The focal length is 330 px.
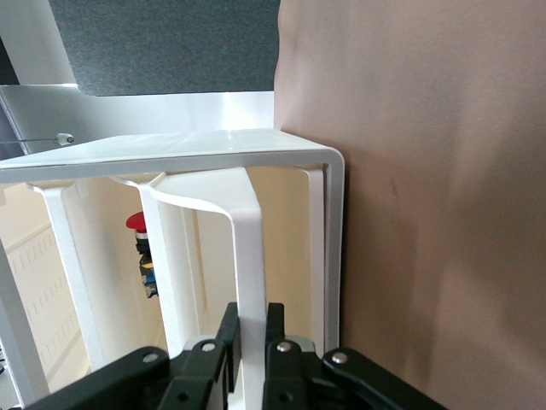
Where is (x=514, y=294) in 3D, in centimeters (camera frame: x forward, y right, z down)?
(11.4, 8.3, 3.0)

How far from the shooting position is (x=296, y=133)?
471 mm

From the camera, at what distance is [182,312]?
277mm

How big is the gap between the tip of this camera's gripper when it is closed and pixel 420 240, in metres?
0.097

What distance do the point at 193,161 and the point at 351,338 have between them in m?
0.202

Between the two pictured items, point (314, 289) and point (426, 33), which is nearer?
point (426, 33)

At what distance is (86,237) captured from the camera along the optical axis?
270 millimetres

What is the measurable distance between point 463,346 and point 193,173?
19.5 cm

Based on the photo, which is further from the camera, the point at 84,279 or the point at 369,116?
the point at 84,279

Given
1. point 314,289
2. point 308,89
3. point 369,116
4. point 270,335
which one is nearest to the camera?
point 270,335

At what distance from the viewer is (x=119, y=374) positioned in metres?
0.101

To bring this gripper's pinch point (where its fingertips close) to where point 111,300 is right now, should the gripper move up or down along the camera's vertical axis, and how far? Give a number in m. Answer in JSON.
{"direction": "down", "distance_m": 0.023}

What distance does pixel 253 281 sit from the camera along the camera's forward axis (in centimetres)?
14.6

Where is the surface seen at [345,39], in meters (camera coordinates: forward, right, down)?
(0.262, 0.055, -0.134)

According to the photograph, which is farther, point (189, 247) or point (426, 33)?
point (189, 247)

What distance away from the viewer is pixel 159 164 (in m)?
0.243

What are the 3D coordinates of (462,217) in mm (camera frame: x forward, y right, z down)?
(139, 79, 4)

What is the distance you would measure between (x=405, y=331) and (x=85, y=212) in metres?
0.256

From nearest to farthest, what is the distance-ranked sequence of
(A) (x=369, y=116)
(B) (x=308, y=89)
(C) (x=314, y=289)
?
1. (A) (x=369, y=116)
2. (C) (x=314, y=289)
3. (B) (x=308, y=89)

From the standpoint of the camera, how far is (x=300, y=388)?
0.089m

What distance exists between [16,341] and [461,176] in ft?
1.094

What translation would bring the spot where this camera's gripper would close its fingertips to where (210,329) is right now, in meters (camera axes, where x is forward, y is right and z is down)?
(0.141, -0.050, 0.049)

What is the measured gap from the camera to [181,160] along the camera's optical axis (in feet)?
0.804

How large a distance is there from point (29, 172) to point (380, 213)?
248mm

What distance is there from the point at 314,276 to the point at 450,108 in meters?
0.194

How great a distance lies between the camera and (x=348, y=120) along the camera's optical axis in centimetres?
26.6

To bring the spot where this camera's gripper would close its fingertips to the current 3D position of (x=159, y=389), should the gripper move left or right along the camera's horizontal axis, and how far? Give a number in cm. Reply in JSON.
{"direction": "left", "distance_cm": 2.8}
